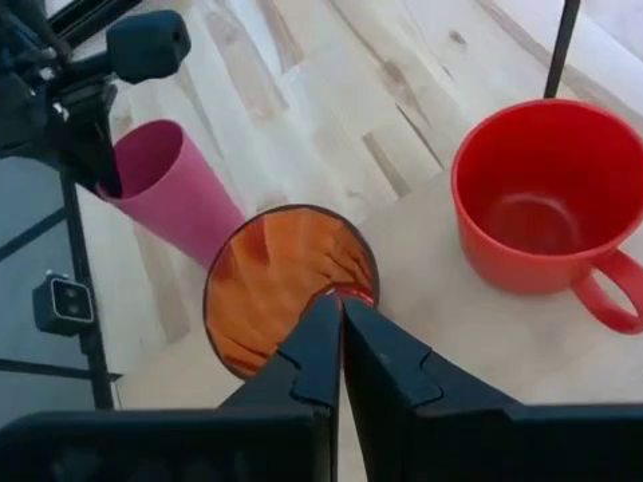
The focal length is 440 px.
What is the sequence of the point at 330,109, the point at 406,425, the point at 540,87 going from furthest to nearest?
1. the point at 330,109
2. the point at 540,87
3. the point at 406,425

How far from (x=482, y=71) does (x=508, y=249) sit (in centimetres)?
26.2

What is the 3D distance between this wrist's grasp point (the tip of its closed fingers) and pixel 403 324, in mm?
198

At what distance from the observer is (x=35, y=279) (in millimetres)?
1655

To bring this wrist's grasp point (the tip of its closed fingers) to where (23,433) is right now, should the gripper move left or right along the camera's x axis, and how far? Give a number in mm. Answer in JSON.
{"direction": "left", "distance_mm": 30}

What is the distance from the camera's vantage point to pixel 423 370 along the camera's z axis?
0.229 ft

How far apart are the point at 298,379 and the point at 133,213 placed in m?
0.289

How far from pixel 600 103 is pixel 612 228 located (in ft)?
0.580

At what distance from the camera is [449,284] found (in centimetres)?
29.7

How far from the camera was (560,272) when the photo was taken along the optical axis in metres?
0.214

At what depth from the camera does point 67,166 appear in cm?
29.5

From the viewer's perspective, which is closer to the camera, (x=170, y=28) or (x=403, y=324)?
(x=170, y=28)

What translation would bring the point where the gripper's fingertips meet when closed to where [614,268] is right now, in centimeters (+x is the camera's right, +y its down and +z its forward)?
(12.3, -0.6, 8.7)

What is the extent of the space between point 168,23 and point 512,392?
11.85 inches

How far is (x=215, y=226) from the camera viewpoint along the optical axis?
14.00 inches

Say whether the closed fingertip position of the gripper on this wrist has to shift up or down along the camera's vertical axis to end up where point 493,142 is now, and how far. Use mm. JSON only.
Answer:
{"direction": "up", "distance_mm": 72}

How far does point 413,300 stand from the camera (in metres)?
0.300

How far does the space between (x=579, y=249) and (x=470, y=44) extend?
0.235m

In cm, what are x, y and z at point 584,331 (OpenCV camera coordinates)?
(15.6, 5.4, 26.2)

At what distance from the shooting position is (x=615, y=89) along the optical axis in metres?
0.353

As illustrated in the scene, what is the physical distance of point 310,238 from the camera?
24.3cm

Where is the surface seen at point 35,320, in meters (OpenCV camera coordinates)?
(-0.264, 0.074, 0.392)

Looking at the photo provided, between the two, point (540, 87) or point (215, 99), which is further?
point (215, 99)

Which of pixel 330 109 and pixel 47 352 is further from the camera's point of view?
pixel 47 352

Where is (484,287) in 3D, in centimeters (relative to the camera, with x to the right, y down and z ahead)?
(10.6, 3.0, 28.9)

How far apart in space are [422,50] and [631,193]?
27.7 cm

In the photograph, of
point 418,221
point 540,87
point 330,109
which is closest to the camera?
point 418,221
